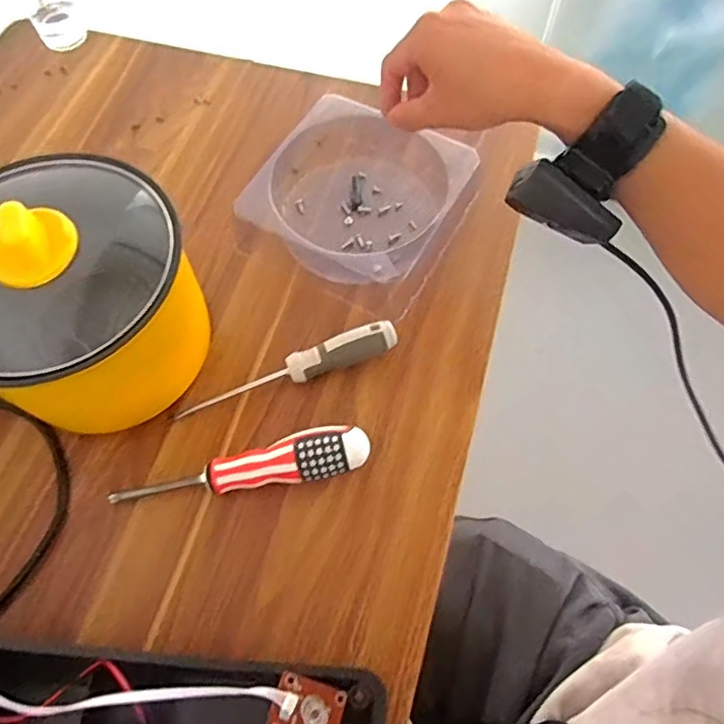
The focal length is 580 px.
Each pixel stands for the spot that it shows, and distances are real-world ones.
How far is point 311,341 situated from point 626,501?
42.0cm

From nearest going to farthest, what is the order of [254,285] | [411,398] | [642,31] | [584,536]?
[411,398], [254,285], [584,536], [642,31]

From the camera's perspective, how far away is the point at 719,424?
1.506 feet

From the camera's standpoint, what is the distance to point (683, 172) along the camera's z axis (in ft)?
1.098

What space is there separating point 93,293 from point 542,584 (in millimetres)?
454

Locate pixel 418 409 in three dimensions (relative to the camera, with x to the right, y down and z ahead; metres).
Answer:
(0.043, 0.037, 0.447)

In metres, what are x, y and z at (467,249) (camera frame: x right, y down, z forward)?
(0.092, -0.098, 0.509)

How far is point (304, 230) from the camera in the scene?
1.729 ft

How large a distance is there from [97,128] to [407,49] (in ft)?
1.180

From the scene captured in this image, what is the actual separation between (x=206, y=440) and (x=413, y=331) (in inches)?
7.29

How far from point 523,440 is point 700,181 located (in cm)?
41.3

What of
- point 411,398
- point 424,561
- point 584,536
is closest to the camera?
point 424,561

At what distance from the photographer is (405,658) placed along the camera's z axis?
1.251ft

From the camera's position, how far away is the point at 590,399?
25.91 inches

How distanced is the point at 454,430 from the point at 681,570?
36.8 cm

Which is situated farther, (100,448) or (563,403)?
(563,403)

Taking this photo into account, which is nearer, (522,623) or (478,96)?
(478,96)

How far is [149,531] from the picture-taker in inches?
16.33

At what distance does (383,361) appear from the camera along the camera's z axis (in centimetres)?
46.4

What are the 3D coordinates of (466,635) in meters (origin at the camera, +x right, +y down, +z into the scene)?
(0.095, 0.247, 0.526)

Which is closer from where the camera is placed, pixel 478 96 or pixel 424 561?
pixel 478 96

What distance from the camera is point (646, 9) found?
3.773 feet

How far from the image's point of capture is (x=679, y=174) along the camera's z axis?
336mm
